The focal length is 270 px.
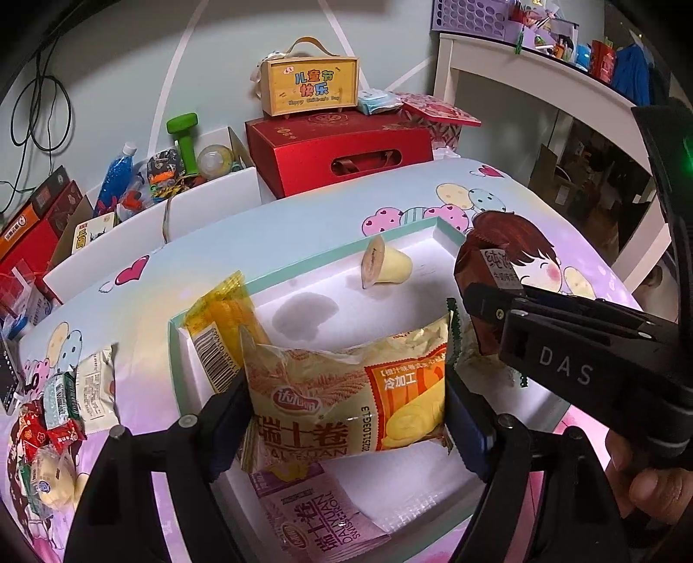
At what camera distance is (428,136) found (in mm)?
469

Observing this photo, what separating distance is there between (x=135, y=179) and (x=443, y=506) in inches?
28.46

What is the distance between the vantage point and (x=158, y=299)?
23.7 centimetres

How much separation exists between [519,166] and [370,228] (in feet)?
4.835

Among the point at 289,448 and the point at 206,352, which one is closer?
the point at 289,448

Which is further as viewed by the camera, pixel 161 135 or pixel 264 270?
pixel 161 135

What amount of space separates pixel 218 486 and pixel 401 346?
16.8cm

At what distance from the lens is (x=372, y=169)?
455mm

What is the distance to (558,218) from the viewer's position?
0.333 metres

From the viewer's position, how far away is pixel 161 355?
0.200m

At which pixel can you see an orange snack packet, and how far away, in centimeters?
[221, 325], 16.4 centimeters

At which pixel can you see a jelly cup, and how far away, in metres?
(385, 264), 0.222 metres

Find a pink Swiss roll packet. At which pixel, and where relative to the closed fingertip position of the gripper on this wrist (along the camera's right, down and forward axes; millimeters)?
(315,515), offset (-16, 82, -23)

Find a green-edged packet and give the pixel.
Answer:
(476, 354)

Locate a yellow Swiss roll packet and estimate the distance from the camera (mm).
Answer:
(351, 389), 89 mm

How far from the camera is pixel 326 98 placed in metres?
0.467

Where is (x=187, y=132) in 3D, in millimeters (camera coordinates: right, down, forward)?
(-344, -361, 420)

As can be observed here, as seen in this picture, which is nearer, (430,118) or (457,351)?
(457,351)

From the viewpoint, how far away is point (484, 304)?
132 mm

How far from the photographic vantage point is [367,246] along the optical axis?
25.8 cm

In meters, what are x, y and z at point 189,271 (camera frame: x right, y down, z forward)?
(-0.175, -0.030, 0.262)

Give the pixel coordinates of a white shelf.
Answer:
(541, 78)
